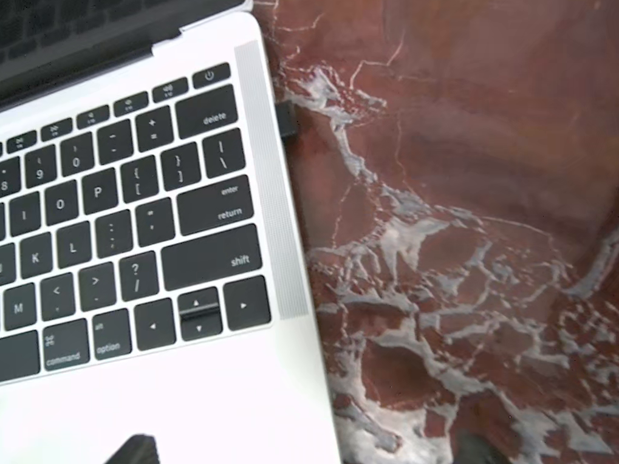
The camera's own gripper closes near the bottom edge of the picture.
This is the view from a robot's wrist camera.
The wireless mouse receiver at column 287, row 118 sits 111 mm from the gripper's fingertips.
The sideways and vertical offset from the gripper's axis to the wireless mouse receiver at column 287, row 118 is 8 mm left and 50 mm up.
